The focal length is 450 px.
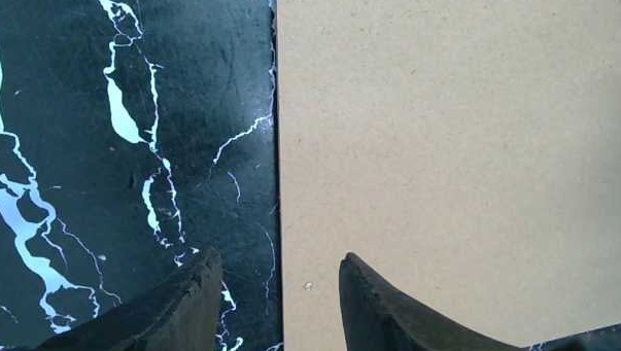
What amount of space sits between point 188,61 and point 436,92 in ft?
0.368

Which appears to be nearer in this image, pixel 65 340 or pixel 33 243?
pixel 65 340

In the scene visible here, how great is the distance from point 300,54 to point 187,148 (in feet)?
0.198

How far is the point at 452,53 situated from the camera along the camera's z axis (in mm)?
207

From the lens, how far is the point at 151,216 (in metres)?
0.192

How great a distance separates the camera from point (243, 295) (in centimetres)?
22.4

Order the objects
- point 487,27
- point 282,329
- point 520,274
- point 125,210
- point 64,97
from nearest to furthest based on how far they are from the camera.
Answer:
point 64,97 → point 125,210 → point 487,27 → point 282,329 → point 520,274

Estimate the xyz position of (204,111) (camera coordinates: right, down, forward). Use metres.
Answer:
(-0.044, -0.026, 0.182)

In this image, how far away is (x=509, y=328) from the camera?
0.982ft

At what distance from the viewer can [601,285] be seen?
312 mm

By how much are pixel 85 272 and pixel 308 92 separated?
4.98 inches

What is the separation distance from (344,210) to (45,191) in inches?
5.21

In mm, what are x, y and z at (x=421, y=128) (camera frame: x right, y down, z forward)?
(52, -22, 216)

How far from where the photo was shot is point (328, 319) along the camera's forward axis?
0.243 meters

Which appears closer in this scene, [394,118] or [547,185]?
[394,118]

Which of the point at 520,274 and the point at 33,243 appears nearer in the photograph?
the point at 33,243

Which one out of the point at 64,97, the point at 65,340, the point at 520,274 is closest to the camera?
the point at 65,340

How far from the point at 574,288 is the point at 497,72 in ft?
0.576

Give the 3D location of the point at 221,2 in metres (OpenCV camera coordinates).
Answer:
(-0.033, -0.065, 0.169)

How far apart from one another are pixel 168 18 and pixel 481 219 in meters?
0.190

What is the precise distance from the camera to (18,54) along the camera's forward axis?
15.3 centimetres

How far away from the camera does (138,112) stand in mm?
174

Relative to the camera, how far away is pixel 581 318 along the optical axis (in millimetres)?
320
